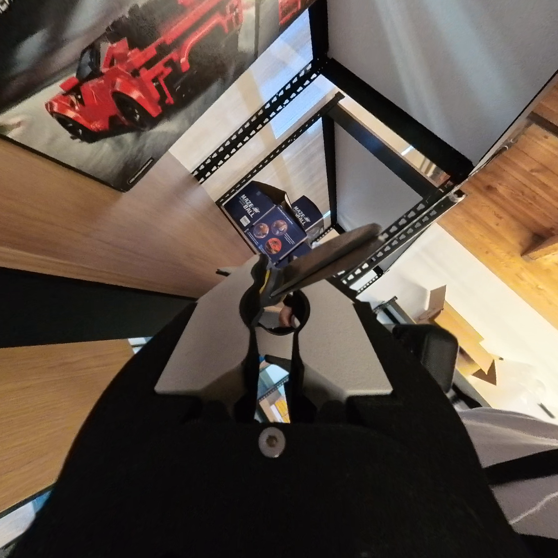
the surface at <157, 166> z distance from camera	43 centimetres
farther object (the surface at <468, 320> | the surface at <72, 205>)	the surface at <468, 320>
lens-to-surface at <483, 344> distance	250 centimetres
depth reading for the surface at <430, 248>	280 centimetres
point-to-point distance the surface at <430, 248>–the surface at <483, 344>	116 centimetres
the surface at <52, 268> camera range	10 centimetres
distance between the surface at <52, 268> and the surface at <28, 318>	3 centimetres
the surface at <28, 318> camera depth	11 centimetres
